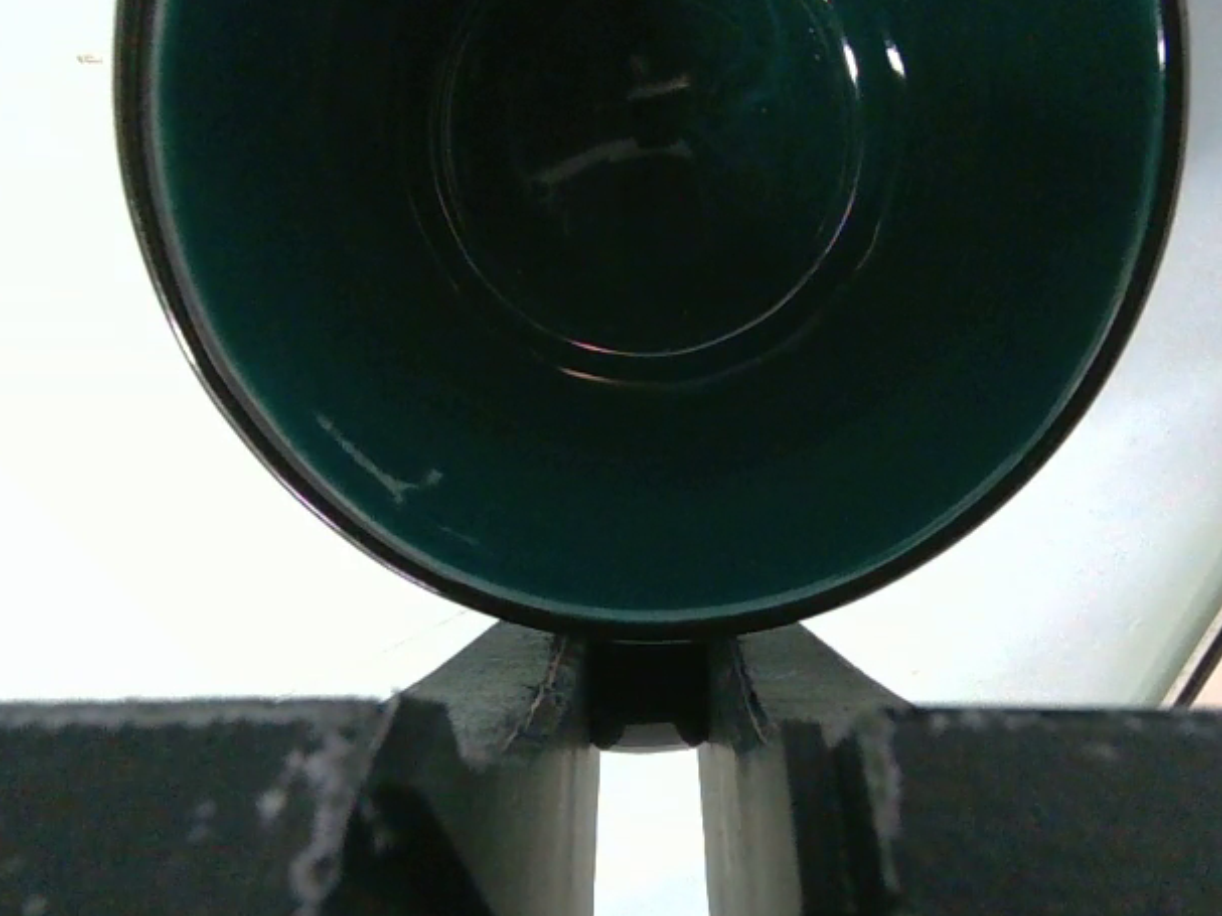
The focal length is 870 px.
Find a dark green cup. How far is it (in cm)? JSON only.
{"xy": [655, 250], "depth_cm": 15.3}
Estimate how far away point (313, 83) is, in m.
0.111
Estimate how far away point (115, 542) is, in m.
0.185
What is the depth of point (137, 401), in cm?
17.7
